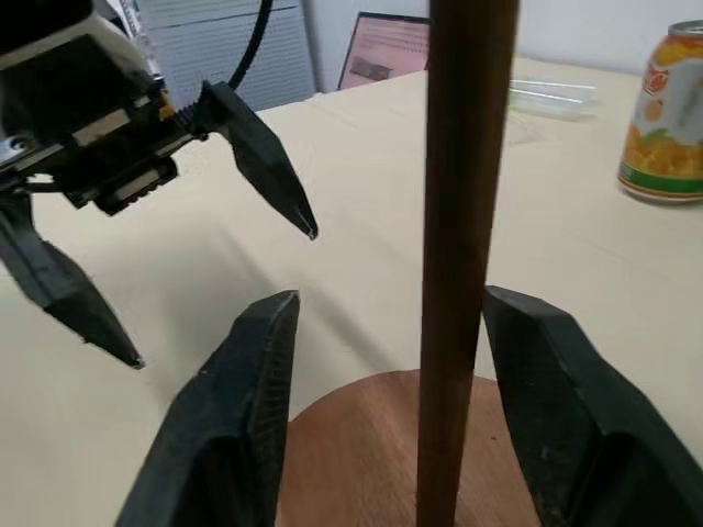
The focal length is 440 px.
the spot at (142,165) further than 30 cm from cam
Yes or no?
No
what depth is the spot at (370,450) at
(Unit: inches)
About 6.7 in
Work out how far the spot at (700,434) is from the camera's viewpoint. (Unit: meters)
About 0.171 m
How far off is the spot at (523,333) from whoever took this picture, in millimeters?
About 81 mm
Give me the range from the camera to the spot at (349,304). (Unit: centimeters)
About 26.3 cm
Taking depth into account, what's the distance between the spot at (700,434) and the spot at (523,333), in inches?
About 5.9 in
